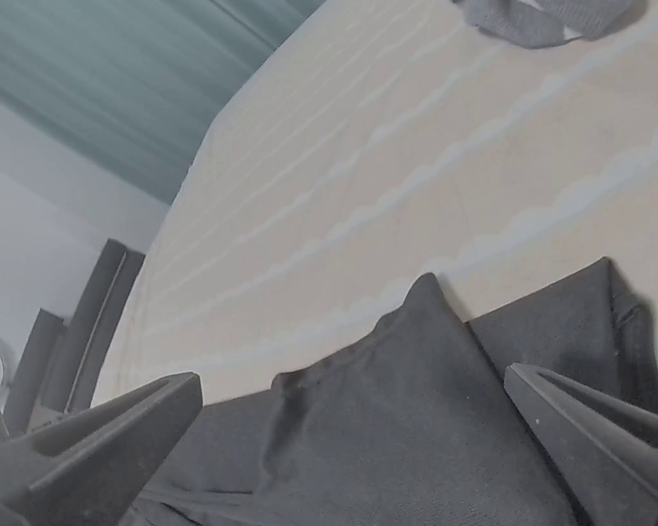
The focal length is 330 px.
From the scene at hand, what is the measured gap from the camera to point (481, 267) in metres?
0.165

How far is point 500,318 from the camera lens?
0.142 metres

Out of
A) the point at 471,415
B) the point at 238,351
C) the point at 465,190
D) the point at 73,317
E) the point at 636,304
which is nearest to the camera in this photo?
the point at 636,304

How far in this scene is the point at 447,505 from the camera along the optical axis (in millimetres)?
126

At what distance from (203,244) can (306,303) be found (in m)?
0.370

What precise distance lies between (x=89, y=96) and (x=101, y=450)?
89.25 inches

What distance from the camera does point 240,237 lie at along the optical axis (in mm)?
447

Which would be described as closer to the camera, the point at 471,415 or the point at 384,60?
the point at 471,415

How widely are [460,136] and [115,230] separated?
2502mm

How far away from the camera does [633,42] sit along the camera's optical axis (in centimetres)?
12.4

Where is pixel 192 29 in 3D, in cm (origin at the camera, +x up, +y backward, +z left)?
(103.8, -124.0, 64.4)

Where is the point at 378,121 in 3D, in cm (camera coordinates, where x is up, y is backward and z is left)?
(13.5, -30.1, -4.7)

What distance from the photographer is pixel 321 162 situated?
358 millimetres

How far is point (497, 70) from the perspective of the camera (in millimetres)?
204

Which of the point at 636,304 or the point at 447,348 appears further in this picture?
the point at 447,348

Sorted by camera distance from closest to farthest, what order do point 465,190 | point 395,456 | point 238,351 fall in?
point 395,456, point 465,190, point 238,351

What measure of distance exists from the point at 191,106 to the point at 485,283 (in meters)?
1.887

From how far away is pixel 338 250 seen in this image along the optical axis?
267mm

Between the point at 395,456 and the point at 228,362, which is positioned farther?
the point at 228,362

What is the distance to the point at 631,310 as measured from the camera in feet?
0.316

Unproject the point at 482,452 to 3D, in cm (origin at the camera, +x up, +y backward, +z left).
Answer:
(-8.1, -12.5, -6.2)

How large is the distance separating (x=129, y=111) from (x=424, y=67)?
1995mm

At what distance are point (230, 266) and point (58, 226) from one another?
7.575 ft
